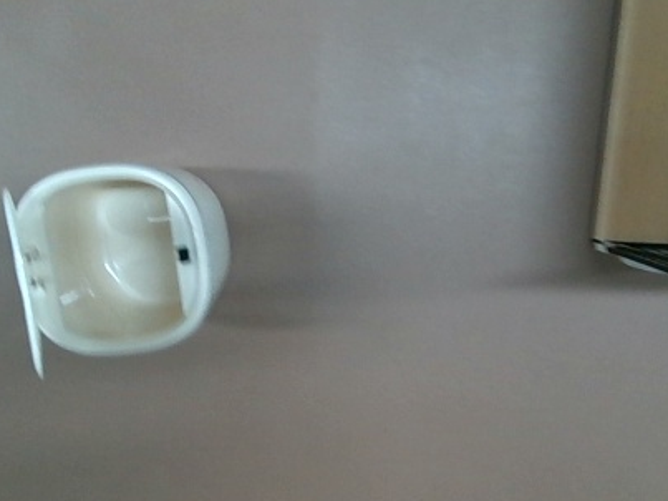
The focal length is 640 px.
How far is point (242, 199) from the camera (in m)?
0.57
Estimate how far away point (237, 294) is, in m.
0.59
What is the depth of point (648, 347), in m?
0.61
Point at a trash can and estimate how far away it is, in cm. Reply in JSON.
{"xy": [121, 252], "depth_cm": 50.8}
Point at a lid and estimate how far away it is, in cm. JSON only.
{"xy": [33, 330], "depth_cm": 45.4}
